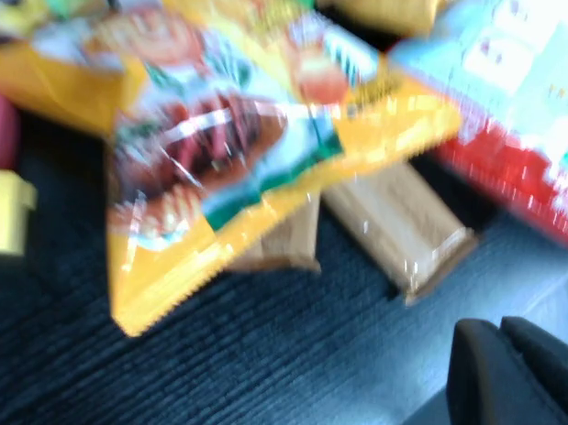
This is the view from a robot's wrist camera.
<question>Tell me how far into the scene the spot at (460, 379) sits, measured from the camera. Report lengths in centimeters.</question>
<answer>about 10.6cm</answer>
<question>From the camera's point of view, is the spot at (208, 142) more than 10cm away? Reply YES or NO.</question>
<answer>YES</answer>
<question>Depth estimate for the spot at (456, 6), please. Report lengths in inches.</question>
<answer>about 14.0in</answer>
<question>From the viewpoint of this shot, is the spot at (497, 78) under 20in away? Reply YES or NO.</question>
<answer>YES</answer>
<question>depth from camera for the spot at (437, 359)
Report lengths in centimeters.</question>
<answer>about 33.7cm</answer>
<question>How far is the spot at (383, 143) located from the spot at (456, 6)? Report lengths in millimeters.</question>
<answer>about 158mm</answer>
